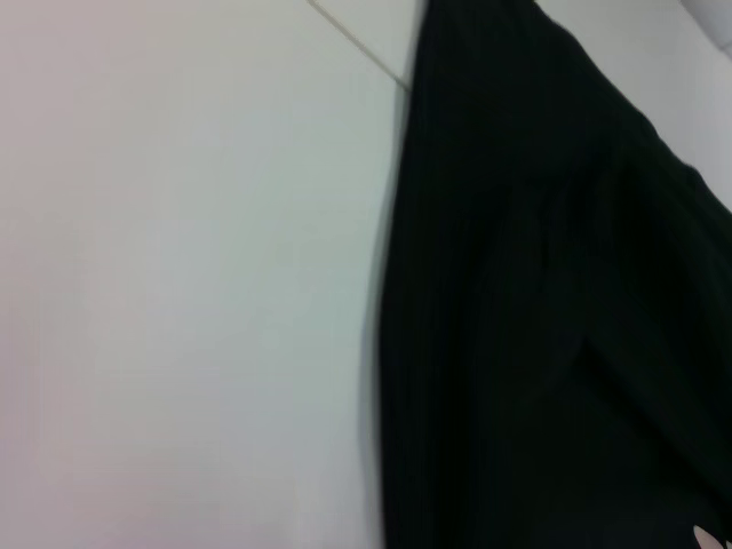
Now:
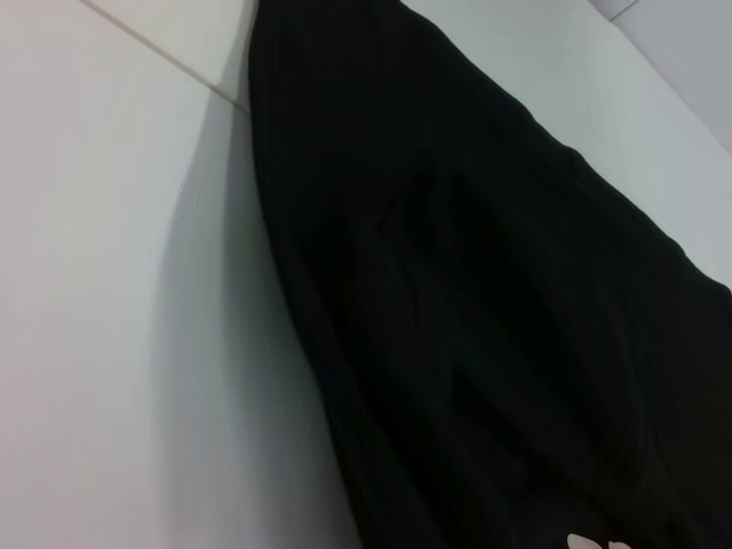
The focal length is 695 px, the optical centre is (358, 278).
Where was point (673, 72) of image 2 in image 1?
out of view
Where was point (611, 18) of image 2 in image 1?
[720, 47]
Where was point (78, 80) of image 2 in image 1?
[297, 61]
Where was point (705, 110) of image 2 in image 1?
out of view
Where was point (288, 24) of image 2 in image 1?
[454, 25]
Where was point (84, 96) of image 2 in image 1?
[302, 76]
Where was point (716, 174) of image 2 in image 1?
out of view
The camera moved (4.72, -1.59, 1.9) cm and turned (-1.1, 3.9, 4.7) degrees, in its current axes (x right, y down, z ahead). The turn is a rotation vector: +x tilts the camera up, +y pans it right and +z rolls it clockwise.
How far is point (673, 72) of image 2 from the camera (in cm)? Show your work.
Same point in image 1: out of view, so can't triangulate
Estimated depth ≈ 92.2 cm
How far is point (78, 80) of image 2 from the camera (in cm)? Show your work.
Same point in image 1: (297, 61)
Lens distortion: small
Without the rotation = (297, 61) rotated by (1.1, -3.9, -4.7) degrees = (230, 52)
Shift in x = 230 − 78 = 152 px
Pixels from centre = 230 − 358 = -128 px
Depth = (focal length × move right − pixels from centre × move ahead) ÷ shift = (695 × 4.72 − (-128) × 1.9) ÷ 152 = (3280.4 − (-243.2)) ÷ 152 = 3523.6 ÷ 152 = 23.2 cm
